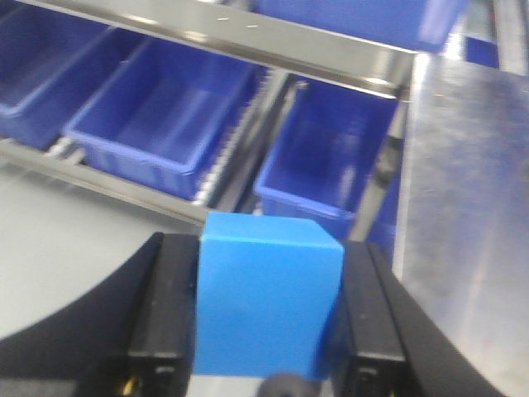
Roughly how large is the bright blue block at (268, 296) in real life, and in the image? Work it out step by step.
Real size ~ 4.2 cm
Edge pixels: (264, 376), (273, 217)
Size in pixels = sqrt((273 - 264)**2 + (376 - 217)**2) = 159 px
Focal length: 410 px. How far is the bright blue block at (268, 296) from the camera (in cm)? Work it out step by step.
Depth = focal length * real size / size in pixels = 410 * 4.2 / 159 = 10.8 cm
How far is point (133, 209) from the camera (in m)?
1.245
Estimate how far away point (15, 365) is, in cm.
5.8
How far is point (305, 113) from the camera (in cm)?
125.7
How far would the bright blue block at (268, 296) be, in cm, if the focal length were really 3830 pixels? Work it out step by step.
Depth = focal length * real size / size in pixels = 3830 * 4.2 / 159 = 101.2 cm
